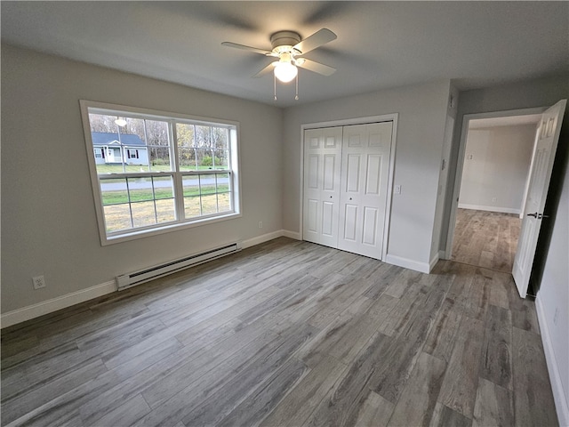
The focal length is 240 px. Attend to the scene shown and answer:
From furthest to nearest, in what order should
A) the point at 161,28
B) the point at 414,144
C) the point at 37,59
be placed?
1. the point at 414,144
2. the point at 37,59
3. the point at 161,28

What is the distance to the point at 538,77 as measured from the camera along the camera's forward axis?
281 cm

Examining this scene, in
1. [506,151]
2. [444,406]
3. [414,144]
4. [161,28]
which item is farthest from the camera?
[506,151]

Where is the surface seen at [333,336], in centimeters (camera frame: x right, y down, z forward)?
(44, 109, 216)

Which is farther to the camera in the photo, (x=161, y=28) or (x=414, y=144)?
(x=414, y=144)

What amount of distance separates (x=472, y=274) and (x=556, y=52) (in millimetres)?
2511

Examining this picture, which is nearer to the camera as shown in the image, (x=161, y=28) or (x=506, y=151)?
(x=161, y=28)

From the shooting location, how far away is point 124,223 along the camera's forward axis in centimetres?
298

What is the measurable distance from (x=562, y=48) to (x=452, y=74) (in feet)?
2.65

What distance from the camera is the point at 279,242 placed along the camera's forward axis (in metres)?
4.66

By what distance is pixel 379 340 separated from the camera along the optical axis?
2.11 m

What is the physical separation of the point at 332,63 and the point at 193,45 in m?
1.33

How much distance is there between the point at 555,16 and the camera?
158 cm

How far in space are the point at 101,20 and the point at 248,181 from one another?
2714 mm

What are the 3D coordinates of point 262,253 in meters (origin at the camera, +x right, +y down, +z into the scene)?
(-0.36, 0.67, 4.05)

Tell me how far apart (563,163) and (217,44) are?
380 centimetres

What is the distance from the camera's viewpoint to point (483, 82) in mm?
2953

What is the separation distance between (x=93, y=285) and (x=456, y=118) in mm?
5086

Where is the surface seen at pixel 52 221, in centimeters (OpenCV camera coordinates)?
(-230, 7, 241)

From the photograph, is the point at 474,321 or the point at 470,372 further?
the point at 474,321

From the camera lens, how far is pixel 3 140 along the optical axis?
2.09m

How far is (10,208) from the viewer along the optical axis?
218 centimetres

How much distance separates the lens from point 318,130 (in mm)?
4160
